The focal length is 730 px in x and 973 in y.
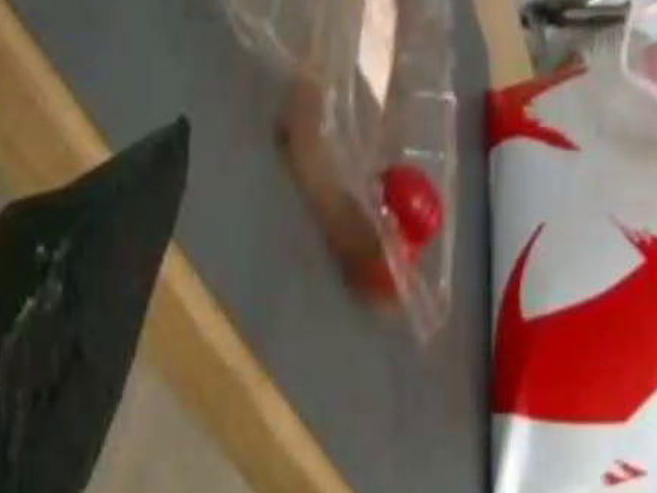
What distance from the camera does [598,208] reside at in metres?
0.43

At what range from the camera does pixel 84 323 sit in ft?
0.32

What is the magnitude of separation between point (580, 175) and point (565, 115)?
2.00 inches

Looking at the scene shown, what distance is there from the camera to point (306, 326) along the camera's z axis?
0.823 ft

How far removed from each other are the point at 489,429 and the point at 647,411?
96 millimetres

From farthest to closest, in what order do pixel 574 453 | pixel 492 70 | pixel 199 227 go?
pixel 492 70, pixel 574 453, pixel 199 227

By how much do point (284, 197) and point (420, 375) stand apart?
0.409ft

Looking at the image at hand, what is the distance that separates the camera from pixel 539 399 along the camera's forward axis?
39.9 cm

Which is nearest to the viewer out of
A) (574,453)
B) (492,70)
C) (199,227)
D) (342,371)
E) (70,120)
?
(70,120)

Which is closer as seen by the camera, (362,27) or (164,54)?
(164,54)

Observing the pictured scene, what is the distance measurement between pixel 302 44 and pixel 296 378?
92 mm

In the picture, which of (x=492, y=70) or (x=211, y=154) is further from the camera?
(x=492, y=70)

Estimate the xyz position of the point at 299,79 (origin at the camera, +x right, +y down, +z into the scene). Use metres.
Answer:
(-0.010, -0.046, 0.261)

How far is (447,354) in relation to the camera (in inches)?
15.22

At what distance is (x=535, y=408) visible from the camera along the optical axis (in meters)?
0.40

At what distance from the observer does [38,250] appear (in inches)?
3.69

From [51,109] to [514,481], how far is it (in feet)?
1.01

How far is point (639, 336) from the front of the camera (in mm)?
375

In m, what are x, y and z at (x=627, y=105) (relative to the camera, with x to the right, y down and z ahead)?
(0.190, -0.067, 0.440)

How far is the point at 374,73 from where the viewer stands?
323mm

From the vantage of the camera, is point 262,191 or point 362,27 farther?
point 362,27

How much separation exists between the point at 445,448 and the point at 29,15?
0.854 feet

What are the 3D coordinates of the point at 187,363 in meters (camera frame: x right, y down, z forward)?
(-0.038, 0.023, 0.206)
